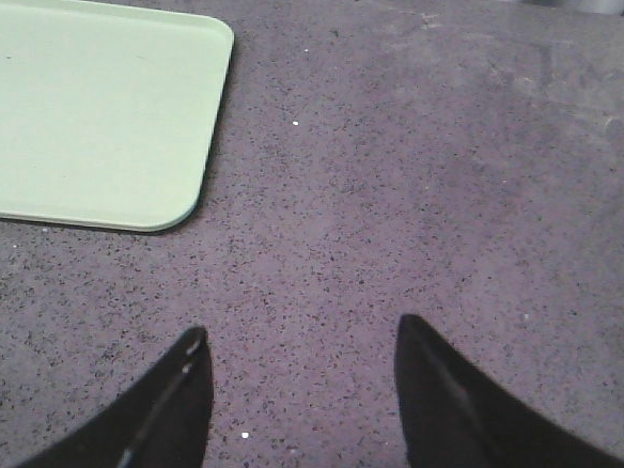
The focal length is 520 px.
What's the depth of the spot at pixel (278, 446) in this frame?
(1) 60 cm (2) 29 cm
(2) 29 cm

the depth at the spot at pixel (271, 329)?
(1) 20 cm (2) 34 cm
(2) 34 cm

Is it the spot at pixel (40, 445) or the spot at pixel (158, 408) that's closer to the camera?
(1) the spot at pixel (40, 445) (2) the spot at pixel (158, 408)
(2) the spot at pixel (158, 408)

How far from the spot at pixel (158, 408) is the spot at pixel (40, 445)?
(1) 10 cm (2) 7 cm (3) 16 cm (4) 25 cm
(4) 25 cm

